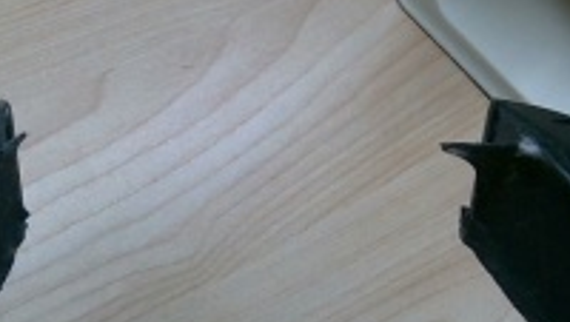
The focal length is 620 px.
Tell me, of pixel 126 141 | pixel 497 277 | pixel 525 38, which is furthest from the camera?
pixel 525 38

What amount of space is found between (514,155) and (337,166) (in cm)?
11.7

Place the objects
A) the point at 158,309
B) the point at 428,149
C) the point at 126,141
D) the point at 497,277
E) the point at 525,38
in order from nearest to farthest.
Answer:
the point at 497,277 → the point at 158,309 → the point at 126,141 → the point at 428,149 → the point at 525,38

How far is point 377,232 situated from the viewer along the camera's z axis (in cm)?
20.6

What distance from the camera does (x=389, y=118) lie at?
230 millimetres

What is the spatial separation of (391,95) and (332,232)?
0.06 m

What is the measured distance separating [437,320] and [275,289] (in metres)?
0.05

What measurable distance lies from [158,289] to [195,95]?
72 mm

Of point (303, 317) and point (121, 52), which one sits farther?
point (121, 52)

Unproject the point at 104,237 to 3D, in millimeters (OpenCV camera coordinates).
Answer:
(-56, 24, 184)

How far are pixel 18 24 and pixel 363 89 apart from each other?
0.13 m

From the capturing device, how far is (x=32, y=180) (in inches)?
7.41

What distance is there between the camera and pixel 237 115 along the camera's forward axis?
0.22m

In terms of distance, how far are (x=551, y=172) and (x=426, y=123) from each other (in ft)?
0.47

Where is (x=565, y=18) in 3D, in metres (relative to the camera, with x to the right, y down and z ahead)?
(0.110, -0.057, 0.259)

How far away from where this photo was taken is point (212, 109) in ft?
0.71

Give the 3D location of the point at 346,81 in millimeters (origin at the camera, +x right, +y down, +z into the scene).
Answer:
(22, -30, 235)

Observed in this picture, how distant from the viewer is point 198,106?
0.707 ft

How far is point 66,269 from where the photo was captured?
0.581ft

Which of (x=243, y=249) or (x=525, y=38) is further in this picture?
(x=525, y=38)

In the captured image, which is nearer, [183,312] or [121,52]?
[183,312]

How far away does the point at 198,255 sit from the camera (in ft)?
0.62

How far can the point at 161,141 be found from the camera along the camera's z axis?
8.09 inches
